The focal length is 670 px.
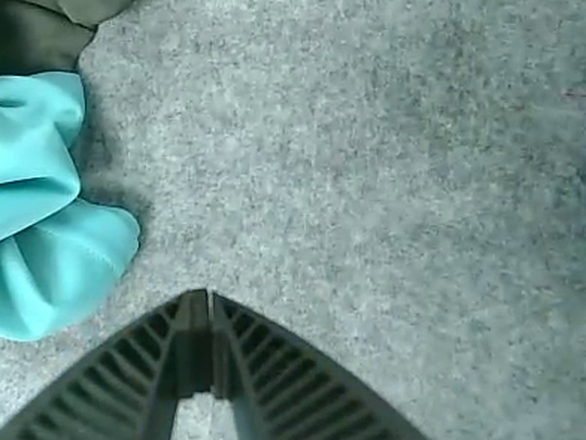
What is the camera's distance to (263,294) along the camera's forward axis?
10.90 inches

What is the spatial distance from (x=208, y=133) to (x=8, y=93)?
0.259ft

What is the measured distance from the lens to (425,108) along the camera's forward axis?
0.274 meters

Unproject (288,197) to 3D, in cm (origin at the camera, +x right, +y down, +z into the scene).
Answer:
(-0.2, -0.9, 27.6)

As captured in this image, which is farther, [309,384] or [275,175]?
[275,175]

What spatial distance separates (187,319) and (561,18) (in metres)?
0.220

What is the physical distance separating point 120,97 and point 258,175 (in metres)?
0.066

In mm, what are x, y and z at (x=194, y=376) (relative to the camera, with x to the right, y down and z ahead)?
(-17, 28, 119)

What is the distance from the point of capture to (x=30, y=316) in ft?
0.770

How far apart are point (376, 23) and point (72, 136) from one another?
130 mm

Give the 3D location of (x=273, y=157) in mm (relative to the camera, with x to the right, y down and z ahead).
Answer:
(-8, -26, 275)

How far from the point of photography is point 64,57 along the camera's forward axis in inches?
10.59

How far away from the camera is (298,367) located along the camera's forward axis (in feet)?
0.354

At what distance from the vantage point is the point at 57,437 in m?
0.090

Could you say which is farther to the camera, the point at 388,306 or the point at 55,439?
the point at 388,306

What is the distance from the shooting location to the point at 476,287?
27.6cm

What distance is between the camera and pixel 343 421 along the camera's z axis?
0.096m

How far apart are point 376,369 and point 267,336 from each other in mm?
168

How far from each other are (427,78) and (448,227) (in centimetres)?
6.1

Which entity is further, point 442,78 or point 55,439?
point 442,78

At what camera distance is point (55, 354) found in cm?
28.0
